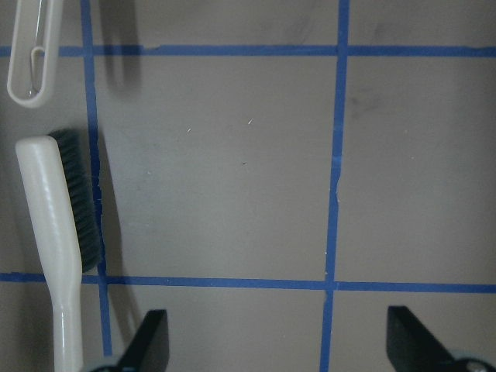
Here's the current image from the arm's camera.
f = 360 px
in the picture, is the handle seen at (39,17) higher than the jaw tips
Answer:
yes
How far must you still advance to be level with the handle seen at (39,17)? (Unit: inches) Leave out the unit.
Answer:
5.1
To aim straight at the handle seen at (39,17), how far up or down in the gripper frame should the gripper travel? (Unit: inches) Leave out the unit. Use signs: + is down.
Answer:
-6.9
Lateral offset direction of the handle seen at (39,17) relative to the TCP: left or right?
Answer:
left
